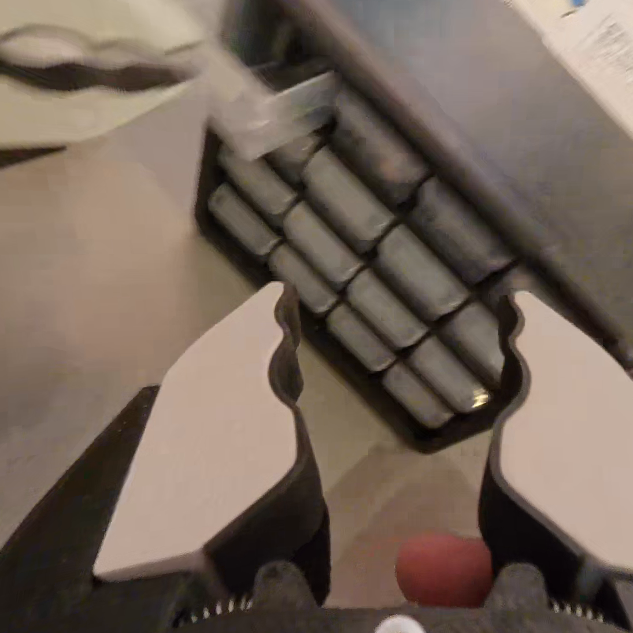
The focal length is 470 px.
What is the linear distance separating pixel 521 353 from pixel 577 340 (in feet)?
0.05

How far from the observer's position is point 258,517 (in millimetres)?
68

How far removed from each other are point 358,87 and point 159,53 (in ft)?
0.26

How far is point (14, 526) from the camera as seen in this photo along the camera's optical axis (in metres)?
0.28

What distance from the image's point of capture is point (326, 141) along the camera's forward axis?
0.860 ft

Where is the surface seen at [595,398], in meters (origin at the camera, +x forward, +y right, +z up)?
(0.079, 0.053, -0.015)

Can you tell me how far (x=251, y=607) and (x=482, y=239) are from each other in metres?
0.19

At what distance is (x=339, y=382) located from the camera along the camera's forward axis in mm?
373

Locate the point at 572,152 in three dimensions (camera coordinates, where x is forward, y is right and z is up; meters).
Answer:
(0.230, 0.139, 0.088)

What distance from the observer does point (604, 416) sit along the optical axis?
0.07m

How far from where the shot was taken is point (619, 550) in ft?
0.18

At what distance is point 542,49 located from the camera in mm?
271

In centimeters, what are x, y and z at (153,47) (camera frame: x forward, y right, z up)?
(18.7, -5.6, 9.8)

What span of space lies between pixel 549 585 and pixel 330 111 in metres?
0.24

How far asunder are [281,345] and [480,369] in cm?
20.1

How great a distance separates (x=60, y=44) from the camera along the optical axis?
199 millimetres

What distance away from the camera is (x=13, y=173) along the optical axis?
1.237 ft
